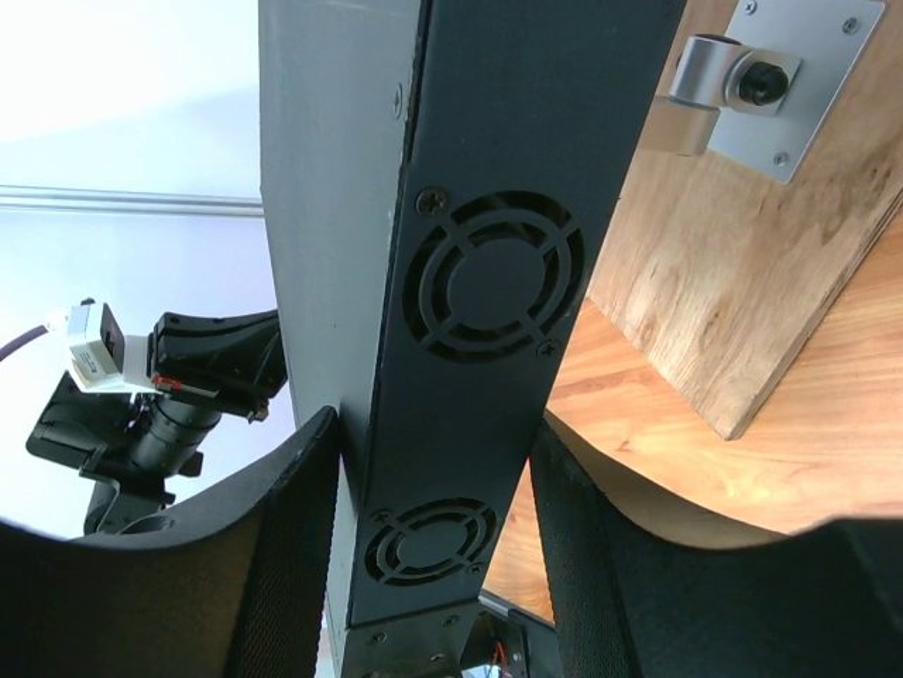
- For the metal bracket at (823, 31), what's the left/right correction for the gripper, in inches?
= right: 8.7
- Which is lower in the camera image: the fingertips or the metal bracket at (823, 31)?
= the fingertips
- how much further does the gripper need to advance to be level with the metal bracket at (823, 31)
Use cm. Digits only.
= 25.6
